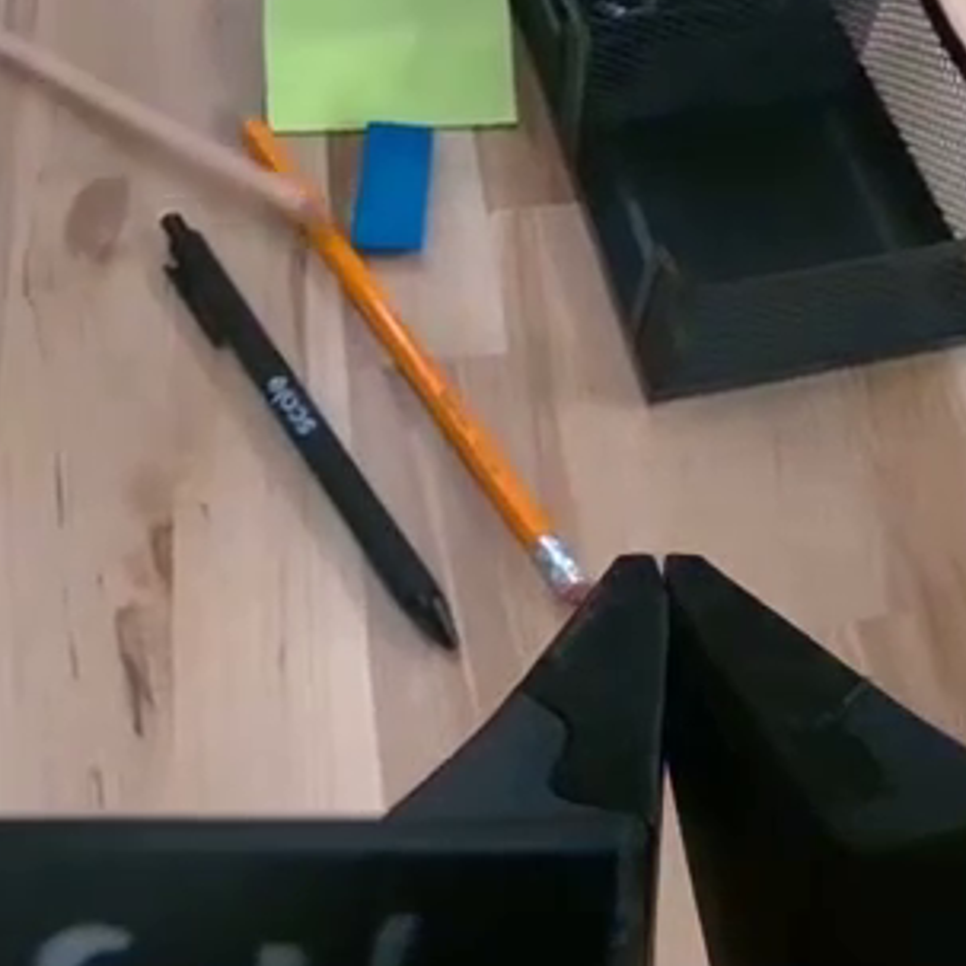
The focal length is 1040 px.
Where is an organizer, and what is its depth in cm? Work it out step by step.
Position in the image: (827, 205)
Endpoints: (565, 149), (944, 17)
Apparent size = sqrt((944 - 565)^2 + (149 - 17)^2) = 401 px
True size: about 11.2 cm
Depth = focal length * true size / apparent size = 1040 * 11.2 / 401 = 29.0 cm
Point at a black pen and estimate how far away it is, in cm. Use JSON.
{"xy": [205, 285], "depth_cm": 27.6}
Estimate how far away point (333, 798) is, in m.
0.223
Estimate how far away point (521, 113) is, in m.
0.325
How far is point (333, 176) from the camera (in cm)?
30.6
